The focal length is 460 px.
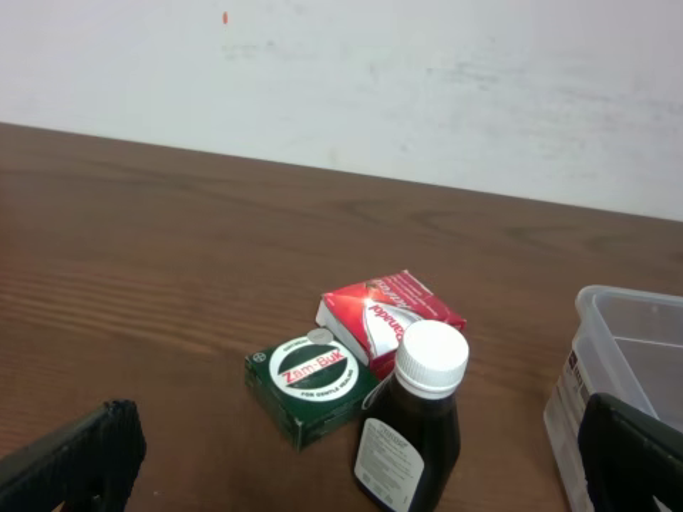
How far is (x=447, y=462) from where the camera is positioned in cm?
21.7

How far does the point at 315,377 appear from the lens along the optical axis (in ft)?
0.945

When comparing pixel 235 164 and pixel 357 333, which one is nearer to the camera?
pixel 357 333

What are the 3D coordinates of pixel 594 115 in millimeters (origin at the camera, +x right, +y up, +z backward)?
(295, 163, -530)

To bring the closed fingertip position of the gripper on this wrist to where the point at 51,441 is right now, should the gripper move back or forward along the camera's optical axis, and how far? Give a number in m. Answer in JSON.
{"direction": "back", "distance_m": 0.023}

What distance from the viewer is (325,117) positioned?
0.566 meters

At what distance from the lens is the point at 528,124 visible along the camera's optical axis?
544 mm

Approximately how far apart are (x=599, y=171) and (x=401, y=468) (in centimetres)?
49.5

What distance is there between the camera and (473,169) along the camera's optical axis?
1.907 feet

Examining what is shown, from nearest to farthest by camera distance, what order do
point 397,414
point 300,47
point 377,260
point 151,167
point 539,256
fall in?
point 397,414 < point 377,260 < point 539,256 < point 300,47 < point 151,167

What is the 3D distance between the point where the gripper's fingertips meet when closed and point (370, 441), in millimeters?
151

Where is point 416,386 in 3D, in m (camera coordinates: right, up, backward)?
(0.032, -0.056, -0.197)

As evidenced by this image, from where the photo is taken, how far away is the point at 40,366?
303mm

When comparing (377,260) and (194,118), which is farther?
(194,118)

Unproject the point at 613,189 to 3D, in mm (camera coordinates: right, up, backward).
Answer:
(345, 84, -574)

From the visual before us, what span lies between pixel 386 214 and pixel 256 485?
1.132ft

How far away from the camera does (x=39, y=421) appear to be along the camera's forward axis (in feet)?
0.885

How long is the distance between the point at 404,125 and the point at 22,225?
0.417 metres

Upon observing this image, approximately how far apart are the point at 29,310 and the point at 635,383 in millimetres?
390

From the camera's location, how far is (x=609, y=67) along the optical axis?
501 mm

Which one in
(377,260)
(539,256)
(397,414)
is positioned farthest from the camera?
(539,256)

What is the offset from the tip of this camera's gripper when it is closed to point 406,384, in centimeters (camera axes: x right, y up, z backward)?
(2.7, -2.2, -10.4)

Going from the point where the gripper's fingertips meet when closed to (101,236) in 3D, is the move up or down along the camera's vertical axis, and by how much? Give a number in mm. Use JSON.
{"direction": "up", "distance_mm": 52}

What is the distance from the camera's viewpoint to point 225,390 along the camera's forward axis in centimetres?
30.2

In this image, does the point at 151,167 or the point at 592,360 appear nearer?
the point at 592,360

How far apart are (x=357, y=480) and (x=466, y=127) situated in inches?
17.02

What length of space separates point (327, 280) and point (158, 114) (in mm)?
345
